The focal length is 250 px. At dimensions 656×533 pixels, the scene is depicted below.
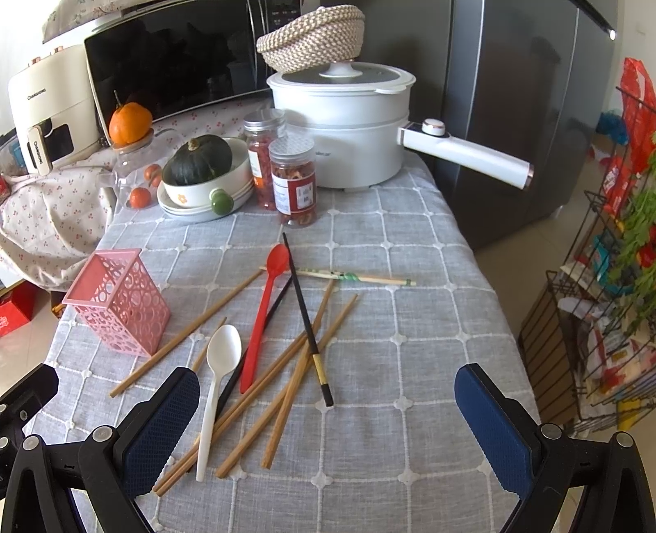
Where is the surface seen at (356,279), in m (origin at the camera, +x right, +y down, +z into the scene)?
(0.032, 0.004, 0.349)

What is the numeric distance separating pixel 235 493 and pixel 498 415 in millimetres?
228

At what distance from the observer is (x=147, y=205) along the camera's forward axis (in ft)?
1.560

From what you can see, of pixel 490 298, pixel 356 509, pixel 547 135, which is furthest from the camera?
pixel 547 135

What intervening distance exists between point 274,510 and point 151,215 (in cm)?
48.2

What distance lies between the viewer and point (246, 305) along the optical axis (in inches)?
13.24

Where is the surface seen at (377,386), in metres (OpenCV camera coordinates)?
(0.045, 0.104, 0.267)

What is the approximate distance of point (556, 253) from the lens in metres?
0.862

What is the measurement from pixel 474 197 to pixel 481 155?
0.275 m

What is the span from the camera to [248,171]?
424 millimetres

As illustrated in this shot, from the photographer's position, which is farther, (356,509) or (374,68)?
(374,68)

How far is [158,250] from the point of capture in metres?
0.398

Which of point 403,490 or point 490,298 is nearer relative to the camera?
point 403,490

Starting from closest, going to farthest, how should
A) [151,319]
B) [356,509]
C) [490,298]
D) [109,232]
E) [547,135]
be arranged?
[356,509] < [151,319] < [490,298] < [109,232] < [547,135]

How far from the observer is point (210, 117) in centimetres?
57.9

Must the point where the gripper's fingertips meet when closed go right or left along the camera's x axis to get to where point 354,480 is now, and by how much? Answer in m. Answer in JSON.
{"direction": "right", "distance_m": 0.020}

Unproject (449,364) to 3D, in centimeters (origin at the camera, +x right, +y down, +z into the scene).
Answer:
(12.1, 8.9, 27.7)

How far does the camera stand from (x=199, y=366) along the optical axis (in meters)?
0.282

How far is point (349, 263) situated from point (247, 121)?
0.234 meters

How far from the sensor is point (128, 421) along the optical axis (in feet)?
0.221

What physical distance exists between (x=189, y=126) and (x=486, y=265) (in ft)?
2.841

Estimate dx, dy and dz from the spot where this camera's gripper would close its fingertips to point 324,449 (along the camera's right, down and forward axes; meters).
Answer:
(-0.005, 0.113, 0.098)

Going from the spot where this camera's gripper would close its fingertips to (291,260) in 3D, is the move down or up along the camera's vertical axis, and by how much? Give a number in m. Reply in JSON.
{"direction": "up", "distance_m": 0.056}

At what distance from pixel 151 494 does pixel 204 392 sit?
123 mm

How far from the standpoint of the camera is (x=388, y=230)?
1.358 ft

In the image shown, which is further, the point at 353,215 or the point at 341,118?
the point at 353,215

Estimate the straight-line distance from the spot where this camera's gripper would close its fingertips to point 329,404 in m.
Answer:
0.131
